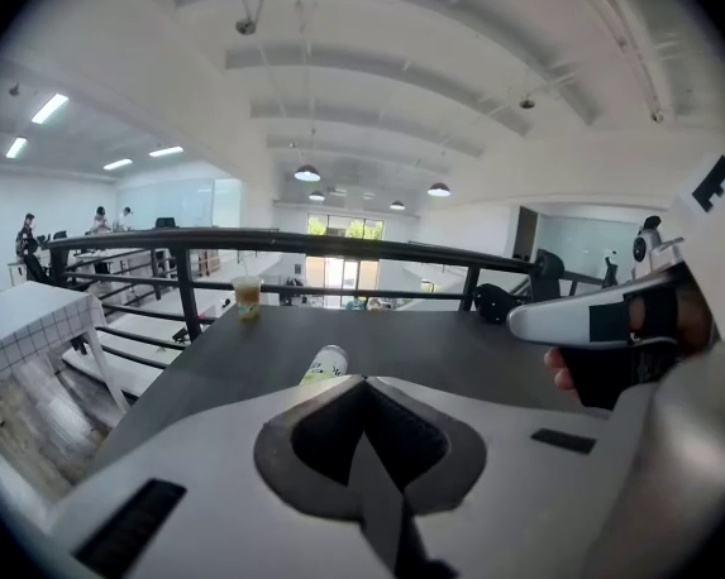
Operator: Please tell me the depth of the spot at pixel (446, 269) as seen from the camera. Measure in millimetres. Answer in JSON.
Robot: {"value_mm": 5595}
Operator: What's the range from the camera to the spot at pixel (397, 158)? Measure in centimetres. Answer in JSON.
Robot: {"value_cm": 473.9}
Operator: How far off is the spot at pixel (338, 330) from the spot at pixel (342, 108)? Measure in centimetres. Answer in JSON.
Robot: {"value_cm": 478.5}
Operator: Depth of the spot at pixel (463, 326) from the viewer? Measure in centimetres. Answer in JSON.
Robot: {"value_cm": 67.7}
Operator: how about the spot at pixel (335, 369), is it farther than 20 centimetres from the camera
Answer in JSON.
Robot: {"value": true}
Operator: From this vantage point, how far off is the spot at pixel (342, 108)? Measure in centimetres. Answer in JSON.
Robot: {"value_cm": 313.7}
